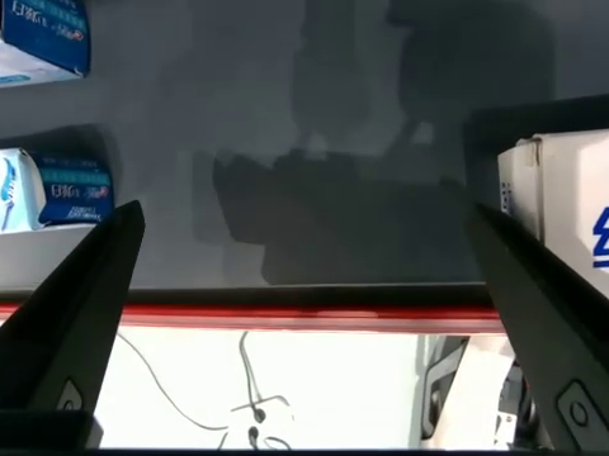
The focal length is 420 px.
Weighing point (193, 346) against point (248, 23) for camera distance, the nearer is point (248, 23).
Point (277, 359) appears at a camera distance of 108cm.
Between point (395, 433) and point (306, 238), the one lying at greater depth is point (395, 433).
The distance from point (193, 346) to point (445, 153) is 109cm.
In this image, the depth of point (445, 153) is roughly 14cm.
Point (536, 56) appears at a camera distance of 13cm.
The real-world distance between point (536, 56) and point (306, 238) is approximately 9cm.
